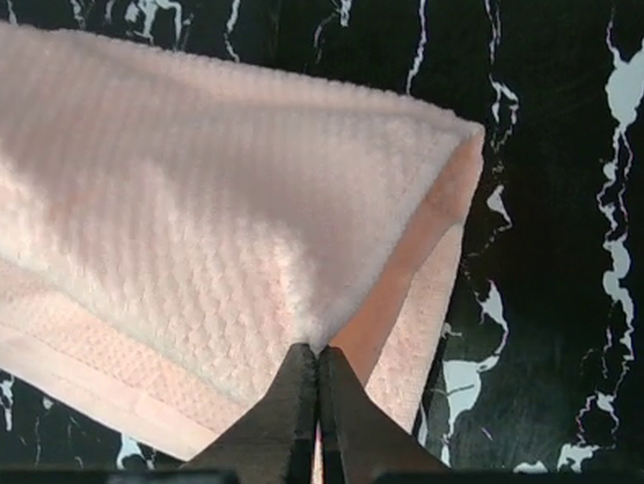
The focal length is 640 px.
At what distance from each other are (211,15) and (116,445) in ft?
0.639

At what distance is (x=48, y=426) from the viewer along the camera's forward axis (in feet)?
1.026

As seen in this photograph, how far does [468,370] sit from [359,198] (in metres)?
0.081

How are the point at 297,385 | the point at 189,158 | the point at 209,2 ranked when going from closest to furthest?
the point at 297,385 < the point at 189,158 < the point at 209,2

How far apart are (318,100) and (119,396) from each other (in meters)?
0.163

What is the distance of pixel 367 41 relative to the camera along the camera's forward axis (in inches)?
9.08

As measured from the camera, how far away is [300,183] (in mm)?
175

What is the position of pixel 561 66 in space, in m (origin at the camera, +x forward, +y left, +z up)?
(0.200, -0.074, 0.054)

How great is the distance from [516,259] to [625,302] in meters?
0.035

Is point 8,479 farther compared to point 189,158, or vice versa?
point 189,158

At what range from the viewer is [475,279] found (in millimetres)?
214

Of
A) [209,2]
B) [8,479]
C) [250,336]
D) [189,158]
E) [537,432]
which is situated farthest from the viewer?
[209,2]

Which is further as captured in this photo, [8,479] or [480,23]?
[480,23]

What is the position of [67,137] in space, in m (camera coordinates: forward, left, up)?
(0.184, 0.073, 0.030)

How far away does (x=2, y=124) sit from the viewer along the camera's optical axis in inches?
7.14

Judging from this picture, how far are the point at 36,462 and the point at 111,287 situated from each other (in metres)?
0.200

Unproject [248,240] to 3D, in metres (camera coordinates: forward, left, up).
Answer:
(0.163, 0.019, 0.000)

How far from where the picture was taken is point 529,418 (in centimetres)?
20.6

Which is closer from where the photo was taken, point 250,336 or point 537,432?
point 250,336

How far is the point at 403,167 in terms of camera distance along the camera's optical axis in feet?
0.572

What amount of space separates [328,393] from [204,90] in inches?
4.92

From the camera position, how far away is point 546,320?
0.666 ft

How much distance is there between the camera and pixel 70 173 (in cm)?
17.8
